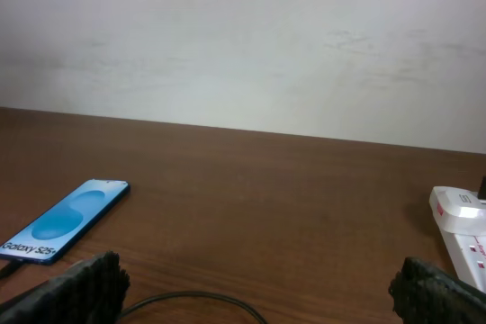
Prompt: Moving forward 0.4 m along where it's aimed, does the hand stay short of the white adapter seen at (473, 220)?
Response: No

Prompt: If we only count the gripper's forward direction, how far is the phone from the fingertips?
Response: Roughly 0.205 m

Prompt: From the jaws, how far left or right is the white adapter seen at (473, 220)?
Response: 0.233 m to the right

Prompt: left or right of the gripper, the phone?
Response: Left

